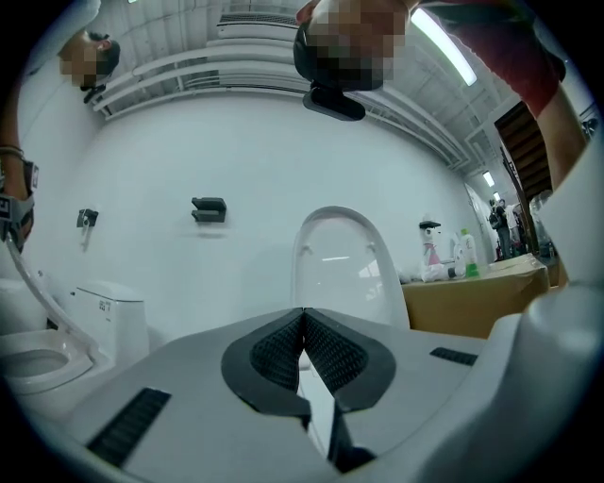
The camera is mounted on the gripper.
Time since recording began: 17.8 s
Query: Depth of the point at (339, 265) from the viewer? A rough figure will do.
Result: roughly 51 centimetres
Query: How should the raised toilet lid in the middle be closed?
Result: Lower it slowly and gently
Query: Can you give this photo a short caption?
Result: Gripper's view in a white-walled room with toilets
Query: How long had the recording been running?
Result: The recording had been running for 17.8 seconds.
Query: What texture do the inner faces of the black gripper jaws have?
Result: A bumpy, grid-like texture
